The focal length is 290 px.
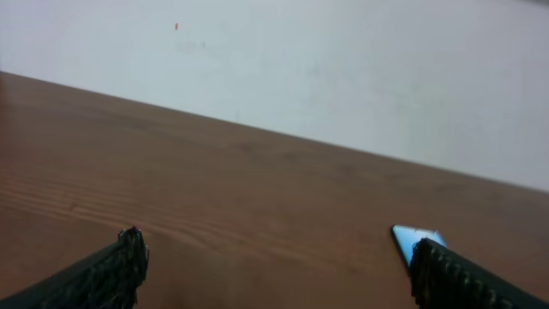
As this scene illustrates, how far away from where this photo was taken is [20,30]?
21.84 inches

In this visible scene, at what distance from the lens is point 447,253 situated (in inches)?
3.15

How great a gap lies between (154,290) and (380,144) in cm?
53.4

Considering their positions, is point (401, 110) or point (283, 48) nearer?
point (283, 48)

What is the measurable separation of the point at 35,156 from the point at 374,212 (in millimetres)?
489

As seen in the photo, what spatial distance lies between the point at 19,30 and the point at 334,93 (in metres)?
0.625

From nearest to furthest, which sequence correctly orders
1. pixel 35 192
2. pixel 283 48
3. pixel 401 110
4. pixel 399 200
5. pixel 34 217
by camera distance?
1. pixel 34 217
2. pixel 35 192
3. pixel 399 200
4. pixel 283 48
5. pixel 401 110

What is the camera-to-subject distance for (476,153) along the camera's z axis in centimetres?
64.4

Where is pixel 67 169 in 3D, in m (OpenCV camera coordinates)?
(-0.273, 0.019, 0.379)

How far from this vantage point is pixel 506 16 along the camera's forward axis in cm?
51.6

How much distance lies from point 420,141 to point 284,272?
47.7 centimetres

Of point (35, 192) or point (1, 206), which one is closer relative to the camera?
point (1, 206)

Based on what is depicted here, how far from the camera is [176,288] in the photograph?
0.877ft

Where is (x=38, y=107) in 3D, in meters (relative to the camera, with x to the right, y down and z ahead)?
(-0.413, -0.083, 0.503)

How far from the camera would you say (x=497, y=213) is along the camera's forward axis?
0.534 m

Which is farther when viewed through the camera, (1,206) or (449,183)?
(449,183)

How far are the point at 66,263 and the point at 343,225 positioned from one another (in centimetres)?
32.0

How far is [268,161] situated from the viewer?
0.516 m

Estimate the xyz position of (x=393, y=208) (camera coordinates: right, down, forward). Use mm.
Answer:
(195, 89, 468)

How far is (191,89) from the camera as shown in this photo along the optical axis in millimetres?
593

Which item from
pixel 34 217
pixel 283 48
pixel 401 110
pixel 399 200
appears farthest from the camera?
pixel 401 110

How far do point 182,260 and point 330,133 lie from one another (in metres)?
0.428

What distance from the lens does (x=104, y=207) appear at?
13.18 inches
